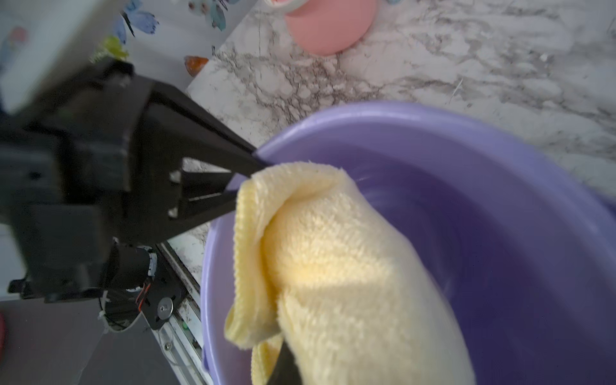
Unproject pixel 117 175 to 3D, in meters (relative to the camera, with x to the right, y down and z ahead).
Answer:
(-0.066, -0.005, 0.074)

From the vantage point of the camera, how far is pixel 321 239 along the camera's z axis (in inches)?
2.65

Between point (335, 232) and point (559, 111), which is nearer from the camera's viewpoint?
point (335, 232)

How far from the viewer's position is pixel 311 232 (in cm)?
6.9

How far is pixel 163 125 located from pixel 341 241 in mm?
82

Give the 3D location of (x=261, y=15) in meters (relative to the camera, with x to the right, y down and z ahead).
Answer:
(-0.113, -0.390, 0.511)

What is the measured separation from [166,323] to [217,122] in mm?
359

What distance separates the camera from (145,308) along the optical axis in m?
0.35

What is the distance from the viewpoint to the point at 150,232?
10.5 cm

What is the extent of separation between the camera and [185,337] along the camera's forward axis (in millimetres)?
325

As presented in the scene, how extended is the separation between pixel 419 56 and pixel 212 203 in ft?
1.29

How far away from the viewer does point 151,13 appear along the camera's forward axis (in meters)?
0.46

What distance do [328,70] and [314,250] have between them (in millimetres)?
404

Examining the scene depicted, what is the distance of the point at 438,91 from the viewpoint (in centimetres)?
32.7

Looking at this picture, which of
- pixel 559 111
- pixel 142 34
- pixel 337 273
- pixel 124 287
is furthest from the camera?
pixel 142 34

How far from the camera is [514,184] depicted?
8.4 centimetres

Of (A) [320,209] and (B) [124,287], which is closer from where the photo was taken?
(A) [320,209]

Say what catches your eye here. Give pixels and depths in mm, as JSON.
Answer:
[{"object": "cloth", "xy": [349, 266], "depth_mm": 62}]
